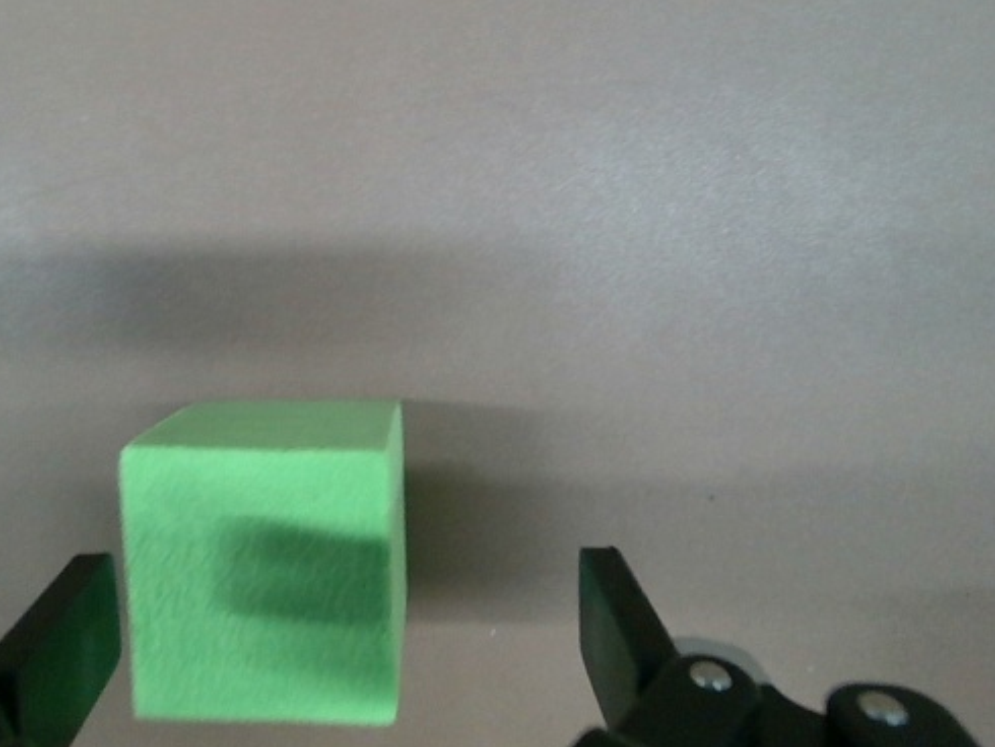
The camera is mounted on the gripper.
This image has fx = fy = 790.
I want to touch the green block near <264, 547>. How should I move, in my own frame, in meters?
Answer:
0.019 left; 0.001 up; 0.005 forward
